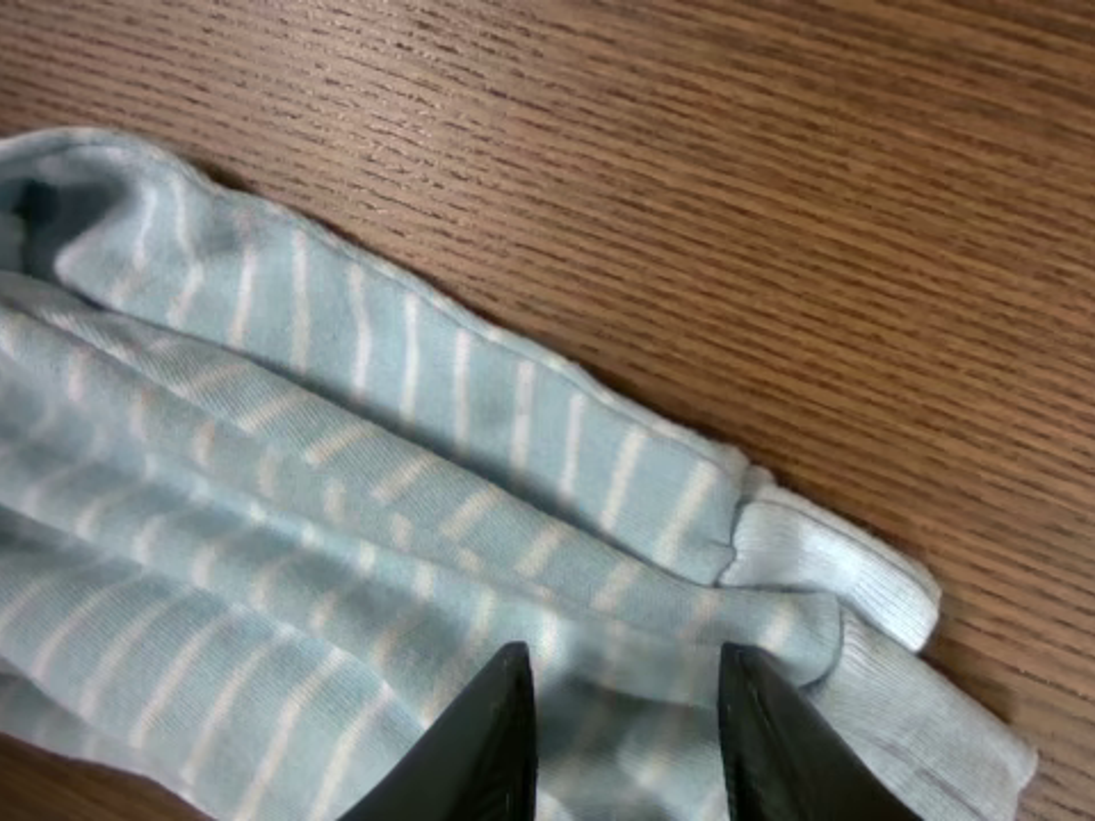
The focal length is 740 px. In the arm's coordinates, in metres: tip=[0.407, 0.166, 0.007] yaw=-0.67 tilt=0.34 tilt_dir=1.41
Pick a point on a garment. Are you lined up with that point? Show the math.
Garment: at (284, 491)
Going straight down, the gripper lands at: (657, 642)
Offset right in the picture ≈ -0.058 m
Offset up in the picture ≈ 0.019 m
Picture right, in the arm's axes = (cos(yaw), sin(yaw)) = (cos(-0.67), sin(-0.67)) = (0.784, -0.621)
Picture up, in the arm's axes = (-sin(yaw), cos(yaw)) = (0.621, 0.784)
Move = offset right × picture right + offset up × picture up = -0.058 × (0.784, -0.621) + 0.019 × (0.621, 0.784) = (-0.034, 0.051) m
Goal = tip + move = (0.407, 0.166) + (-0.034, 0.051) = (0.373, 0.217) m
Distance to move = √((-0.034)² + 0.051²) = 0.061 m
Lined up (within 0.02 m)? 0.061 ≥ 0.02, so no
